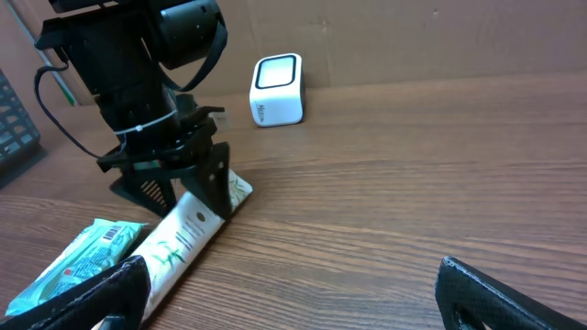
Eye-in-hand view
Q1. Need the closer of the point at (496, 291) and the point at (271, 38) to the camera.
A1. the point at (496, 291)

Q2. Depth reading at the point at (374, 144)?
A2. 43.1 cm

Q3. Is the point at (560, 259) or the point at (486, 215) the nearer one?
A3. the point at (560, 259)

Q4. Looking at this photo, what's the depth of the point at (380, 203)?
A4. 33.7 cm

